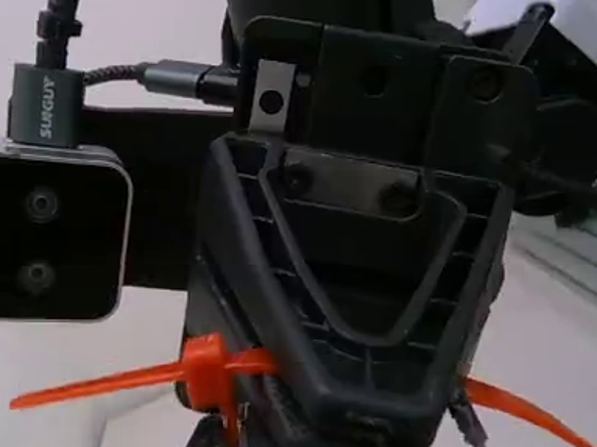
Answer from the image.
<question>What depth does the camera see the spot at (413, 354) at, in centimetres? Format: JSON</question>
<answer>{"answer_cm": 7.9}</answer>
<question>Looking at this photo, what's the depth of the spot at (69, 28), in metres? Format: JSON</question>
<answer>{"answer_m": 0.142}</answer>
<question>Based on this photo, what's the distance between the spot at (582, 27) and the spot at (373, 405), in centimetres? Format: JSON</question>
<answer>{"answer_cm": 21.7}</answer>
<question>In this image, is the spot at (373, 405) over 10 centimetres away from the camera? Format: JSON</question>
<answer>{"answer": false}</answer>
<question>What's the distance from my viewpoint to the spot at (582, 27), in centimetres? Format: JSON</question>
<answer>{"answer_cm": 23.9}</answer>
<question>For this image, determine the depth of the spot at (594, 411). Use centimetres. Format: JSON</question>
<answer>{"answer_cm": 57.0}</answer>
